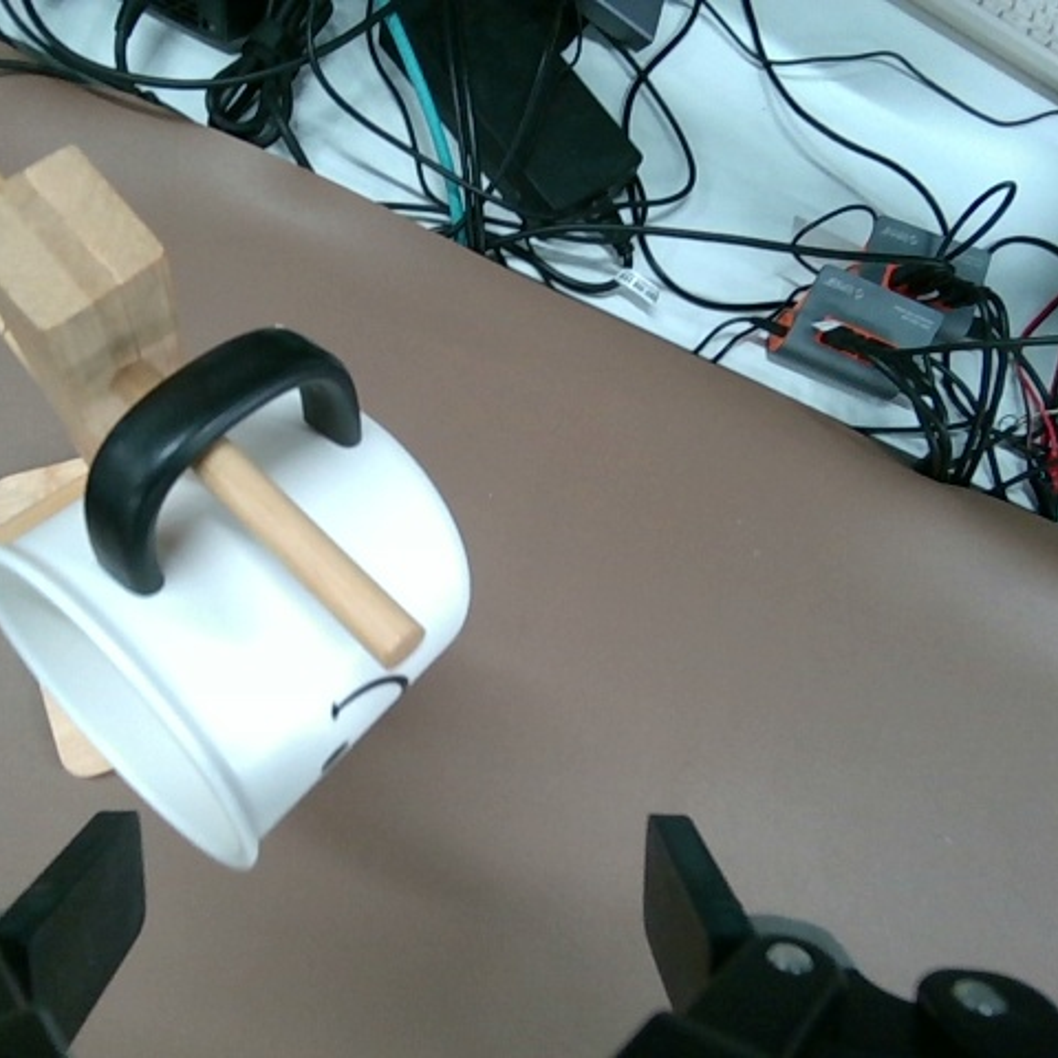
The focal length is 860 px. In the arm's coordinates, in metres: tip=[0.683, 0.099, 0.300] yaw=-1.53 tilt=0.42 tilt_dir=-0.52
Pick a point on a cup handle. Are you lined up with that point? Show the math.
Cup handle: pixel (232, 380)
Going straight down, the gripper lands at: (299, 805)
Error right in the image ≈ -0.034 m
Error up in the image ≈ 0.088 m
Image right, in the arm's axes = (cos(yaw), sin(yaw)) = (cos(-1.53), sin(-1.53)) = (0.041, -0.999)
Image up, in the arm's axes = (-sin(yaw), cos(yaw)) = (0.999, 0.041)
Move = error right × image right + error up × image up = -0.034 × (0.041, -0.999) + 0.088 × (0.999, 0.041) = (0.087, 0.038) m
New position = tip + move = (0.683, 0.099) + (0.087, 0.038) = (0.770, 0.137) m
Length of the move = √(0.087² + 0.038²) = 0.095 m
Lined up (within 0.02 m)? 0.095 ≥ 0.02, so no
